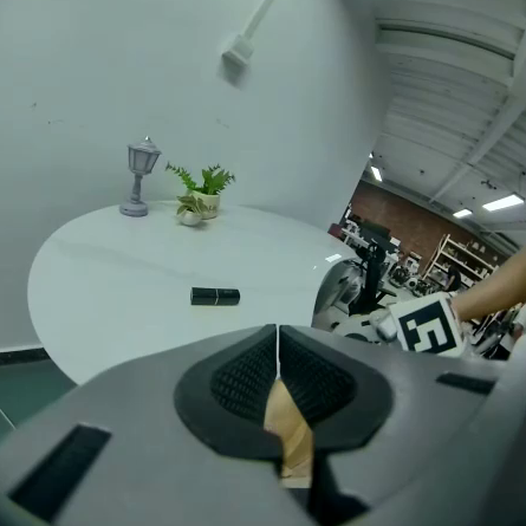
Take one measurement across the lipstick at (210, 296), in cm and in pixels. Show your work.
True span ≈ 7.3 cm
Edges: (190, 296), (239, 296)
Span in pixels = 239 - 190 = 49 px
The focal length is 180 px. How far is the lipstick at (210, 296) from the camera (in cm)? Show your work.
Distance = focal length × true span / span in pixels = 180 × 7.3 / 49 = 26.8 cm
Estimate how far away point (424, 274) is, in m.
4.703
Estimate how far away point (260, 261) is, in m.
0.441
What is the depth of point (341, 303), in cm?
245.1
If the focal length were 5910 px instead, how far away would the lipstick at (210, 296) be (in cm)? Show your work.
Distance = focal length × true span / span in pixels = 5910 × 7.3 / 49 = 880.5 cm
